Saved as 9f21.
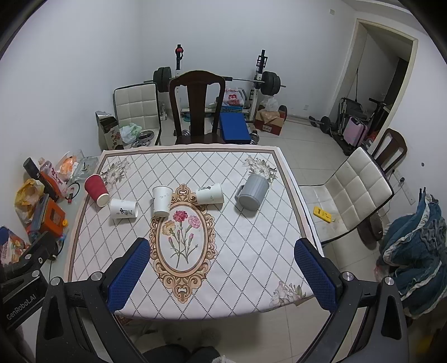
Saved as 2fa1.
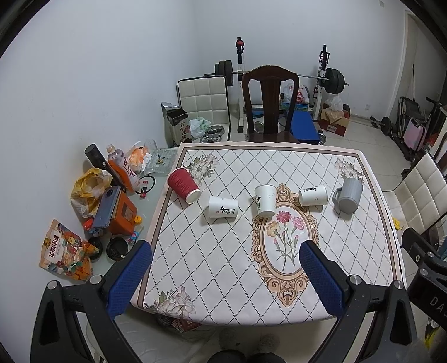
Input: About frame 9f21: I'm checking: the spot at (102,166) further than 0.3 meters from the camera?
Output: yes
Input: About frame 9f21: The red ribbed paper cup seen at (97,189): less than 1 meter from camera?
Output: yes
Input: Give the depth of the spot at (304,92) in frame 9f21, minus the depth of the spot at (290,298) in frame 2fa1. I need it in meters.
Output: 1.819
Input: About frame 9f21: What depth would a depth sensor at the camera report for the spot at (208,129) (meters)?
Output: 1.763
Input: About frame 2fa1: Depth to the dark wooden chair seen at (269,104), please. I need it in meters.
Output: 1.221
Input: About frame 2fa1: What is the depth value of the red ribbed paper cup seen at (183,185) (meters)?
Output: 0.592
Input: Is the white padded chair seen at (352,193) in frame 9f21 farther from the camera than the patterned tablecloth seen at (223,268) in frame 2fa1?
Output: yes
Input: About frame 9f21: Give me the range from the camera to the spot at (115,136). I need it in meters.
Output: 1.049
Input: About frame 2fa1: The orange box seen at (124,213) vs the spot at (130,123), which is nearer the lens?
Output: orange box seen at (124,213)
